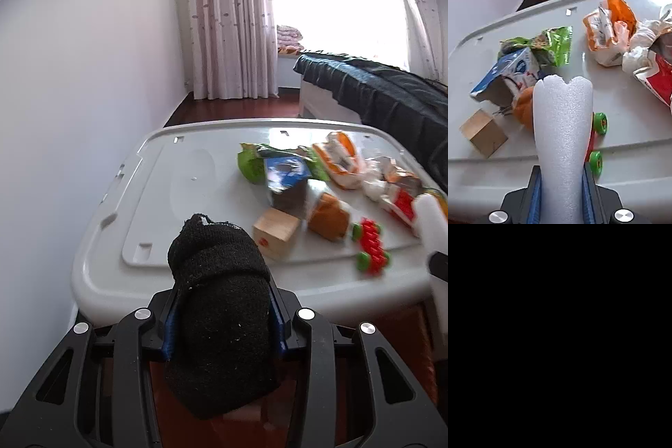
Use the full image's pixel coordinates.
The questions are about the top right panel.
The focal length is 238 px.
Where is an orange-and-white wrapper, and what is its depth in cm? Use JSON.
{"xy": [608, 29], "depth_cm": 27.8}
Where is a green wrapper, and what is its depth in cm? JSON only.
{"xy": [556, 41], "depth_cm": 29.6}
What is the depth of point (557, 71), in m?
0.319
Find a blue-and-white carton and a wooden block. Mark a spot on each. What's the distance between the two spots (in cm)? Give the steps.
Blue-and-white carton: at (508, 75), depth ≈ 24.8 cm
Wooden block: at (485, 133), depth ≈ 24.2 cm
Difference across the image ≈ 6.6 cm
Depth difference = 24.8 − 24.2 = 0.6 cm
Total distance = √(difference across the image² + depth difference²) = √(6.6² + 0.6²) = 6.6 cm
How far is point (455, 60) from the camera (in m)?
0.486
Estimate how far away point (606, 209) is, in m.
0.084
